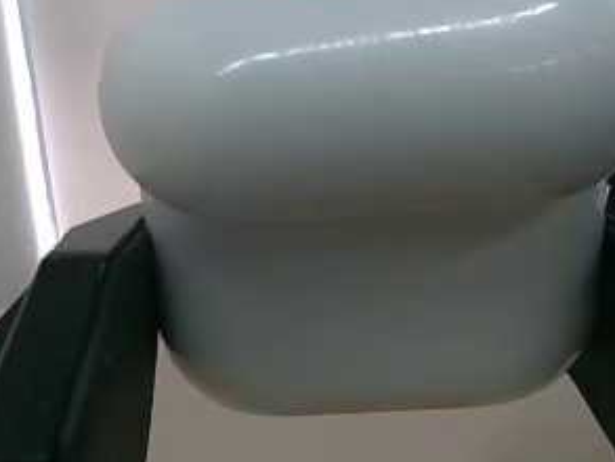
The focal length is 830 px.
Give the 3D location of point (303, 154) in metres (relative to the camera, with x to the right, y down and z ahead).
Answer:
(0.000, -0.007, 0.074)

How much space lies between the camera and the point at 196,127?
7.4 cm

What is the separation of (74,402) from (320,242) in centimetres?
3.1

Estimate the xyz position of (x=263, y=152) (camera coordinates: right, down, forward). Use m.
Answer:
(-0.004, -0.007, 0.074)

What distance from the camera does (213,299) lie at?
8.9 cm

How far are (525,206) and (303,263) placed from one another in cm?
2.3

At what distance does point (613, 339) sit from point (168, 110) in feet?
0.175

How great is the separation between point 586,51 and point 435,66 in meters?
0.014

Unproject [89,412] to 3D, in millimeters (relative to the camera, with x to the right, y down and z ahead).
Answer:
(-17, 15, 67)

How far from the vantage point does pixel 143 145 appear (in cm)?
7.7

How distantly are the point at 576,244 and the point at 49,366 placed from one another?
0.053 metres

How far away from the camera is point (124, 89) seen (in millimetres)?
76

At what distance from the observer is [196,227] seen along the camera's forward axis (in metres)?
0.086

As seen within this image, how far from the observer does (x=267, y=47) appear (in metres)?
0.074

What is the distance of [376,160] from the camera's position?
0.075m

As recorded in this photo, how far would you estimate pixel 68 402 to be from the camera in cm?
6.5

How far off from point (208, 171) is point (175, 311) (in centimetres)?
2.3

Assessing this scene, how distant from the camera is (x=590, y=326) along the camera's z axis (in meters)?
0.094
